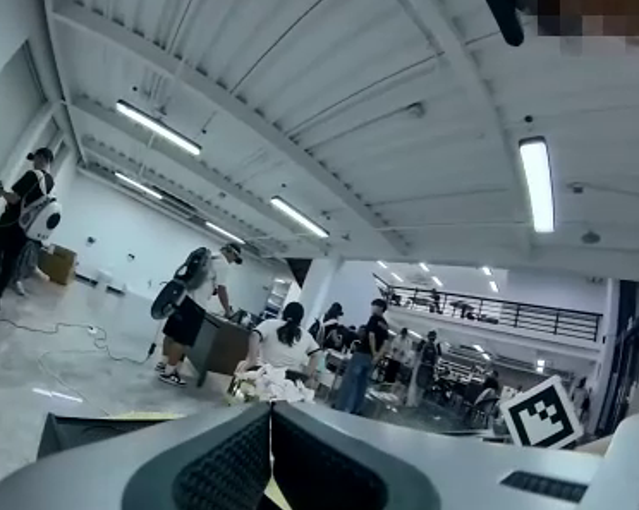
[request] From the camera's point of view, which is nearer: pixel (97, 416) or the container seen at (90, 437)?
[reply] The container seen at (90, 437) sits closer.
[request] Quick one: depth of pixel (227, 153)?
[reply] 350 centimetres, roughly.
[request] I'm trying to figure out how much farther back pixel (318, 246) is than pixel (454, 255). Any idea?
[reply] 84 centimetres.
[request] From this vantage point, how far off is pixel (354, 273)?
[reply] Its depth is about 503 centimetres.
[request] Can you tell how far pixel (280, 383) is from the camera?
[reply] It's roughly 47 centimetres from the lens.
